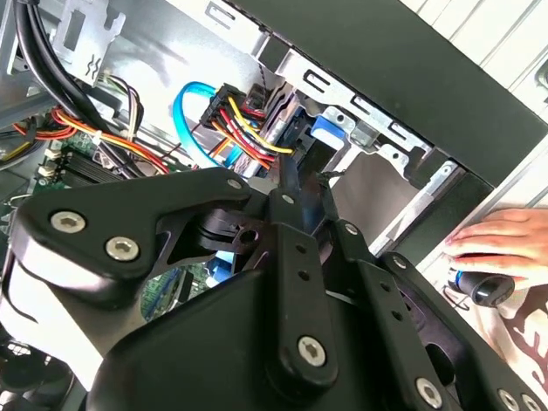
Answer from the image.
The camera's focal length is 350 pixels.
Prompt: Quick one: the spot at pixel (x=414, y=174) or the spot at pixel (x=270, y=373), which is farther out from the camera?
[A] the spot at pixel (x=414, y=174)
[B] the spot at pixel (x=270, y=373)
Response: [A] the spot at pixel (x=414, y=174)

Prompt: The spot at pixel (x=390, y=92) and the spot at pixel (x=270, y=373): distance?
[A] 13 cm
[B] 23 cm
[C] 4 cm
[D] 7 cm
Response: [A] 13 cm

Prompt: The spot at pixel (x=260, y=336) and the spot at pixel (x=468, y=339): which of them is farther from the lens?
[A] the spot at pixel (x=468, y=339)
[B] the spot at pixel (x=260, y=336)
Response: [A] the spot at pixel (x=468, y=339)

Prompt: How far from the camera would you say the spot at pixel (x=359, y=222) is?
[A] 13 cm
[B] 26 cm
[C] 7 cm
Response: [B] 26 cm

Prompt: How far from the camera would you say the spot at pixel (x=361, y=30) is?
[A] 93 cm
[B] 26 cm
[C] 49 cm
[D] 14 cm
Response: [D] 14 cm

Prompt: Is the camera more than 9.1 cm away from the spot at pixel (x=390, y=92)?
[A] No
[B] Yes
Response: [B] Yes

